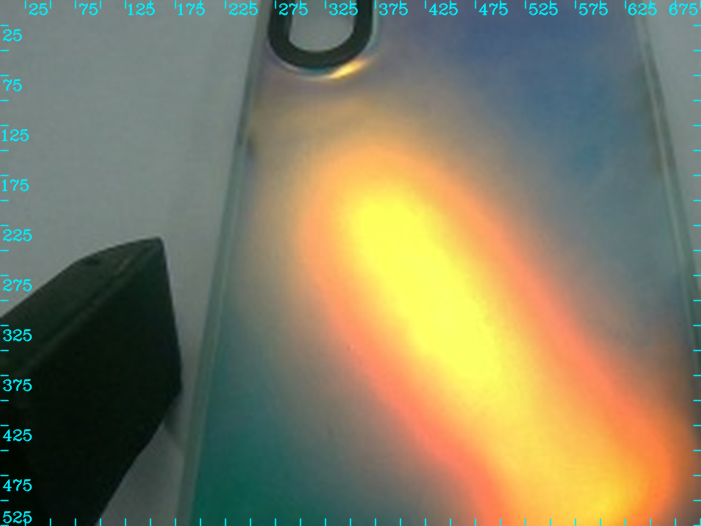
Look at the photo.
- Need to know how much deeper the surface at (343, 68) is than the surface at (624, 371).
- 1.1 inches.
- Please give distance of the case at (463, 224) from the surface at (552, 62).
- 1.4 inches.
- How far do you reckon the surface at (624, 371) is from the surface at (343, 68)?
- 2.6 inches.
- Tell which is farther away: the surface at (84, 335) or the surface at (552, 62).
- The surface at (552, 62).
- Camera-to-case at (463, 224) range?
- 3.4 inches.
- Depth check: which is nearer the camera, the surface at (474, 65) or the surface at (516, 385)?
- The surface at (516, 385).
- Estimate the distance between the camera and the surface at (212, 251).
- 4.3 inches.
